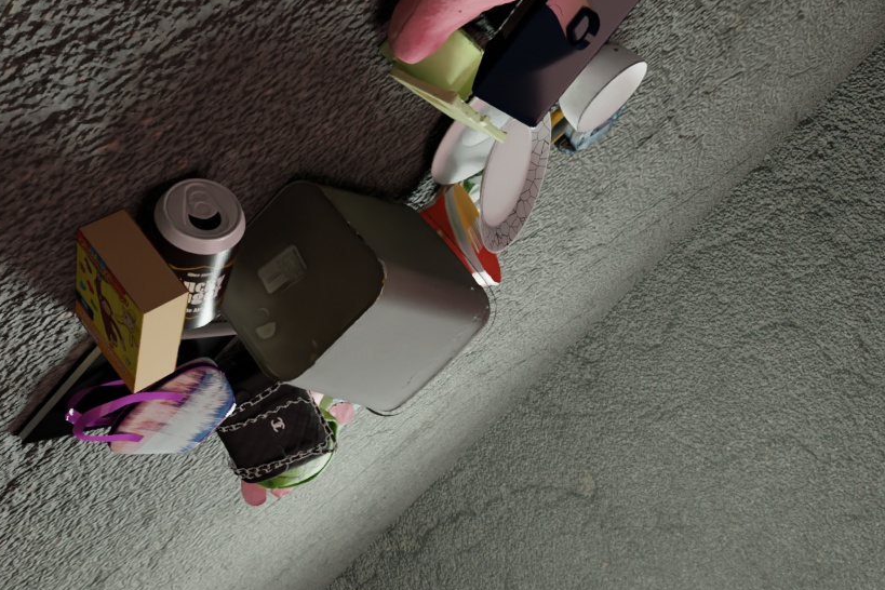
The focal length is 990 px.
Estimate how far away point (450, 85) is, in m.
0.872
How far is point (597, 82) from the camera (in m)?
1.161
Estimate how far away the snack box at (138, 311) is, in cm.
78.9
